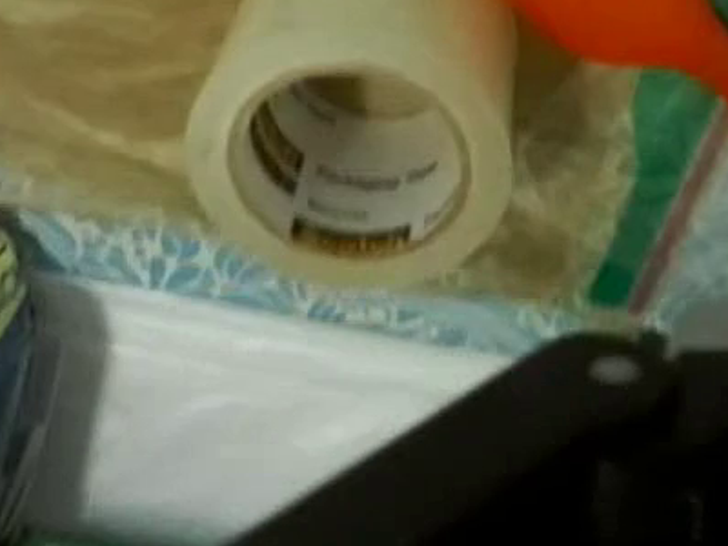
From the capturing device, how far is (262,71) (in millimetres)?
231

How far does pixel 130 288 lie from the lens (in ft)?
1.057

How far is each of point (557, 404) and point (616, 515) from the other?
1.4cm

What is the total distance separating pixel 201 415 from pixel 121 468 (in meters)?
0.026

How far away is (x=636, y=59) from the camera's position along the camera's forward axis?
251 millimetres

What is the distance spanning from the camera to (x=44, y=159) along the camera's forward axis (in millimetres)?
303

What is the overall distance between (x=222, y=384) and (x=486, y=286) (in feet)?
0.231

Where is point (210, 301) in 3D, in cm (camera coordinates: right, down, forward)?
(-3.5, 0.6, 32.1)

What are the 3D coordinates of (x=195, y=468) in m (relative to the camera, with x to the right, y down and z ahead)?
(-0.040, 0.047, 0.343)

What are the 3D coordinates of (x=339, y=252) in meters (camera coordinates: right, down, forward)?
(-0.004, -0.004, 0.252)

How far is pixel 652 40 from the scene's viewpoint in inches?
9.71

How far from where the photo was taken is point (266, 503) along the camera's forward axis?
346 millimetres

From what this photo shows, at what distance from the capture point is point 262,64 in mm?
232

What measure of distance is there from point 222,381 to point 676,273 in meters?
0.112

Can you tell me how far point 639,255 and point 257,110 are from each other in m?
0.090

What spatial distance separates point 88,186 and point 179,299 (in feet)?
0.113

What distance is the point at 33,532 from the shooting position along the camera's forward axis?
0.363 m

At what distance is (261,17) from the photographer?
244mm
